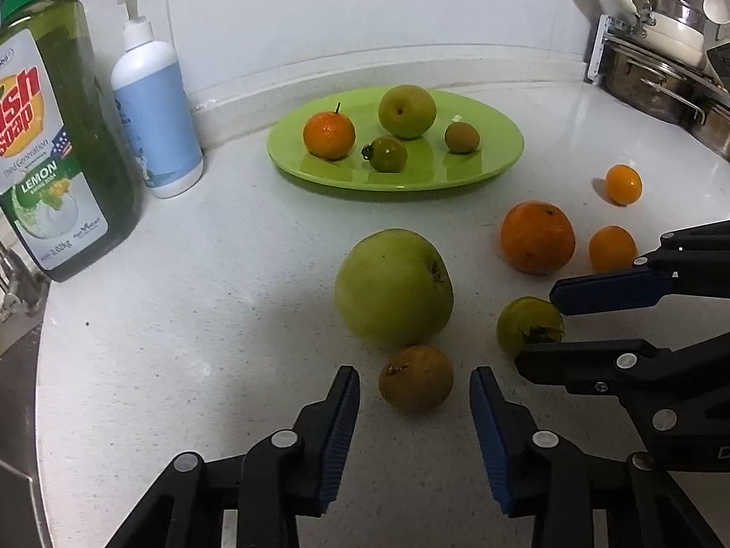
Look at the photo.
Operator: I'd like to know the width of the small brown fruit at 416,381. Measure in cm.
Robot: 2.5cm
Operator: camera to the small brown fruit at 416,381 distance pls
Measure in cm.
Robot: 11.8cm
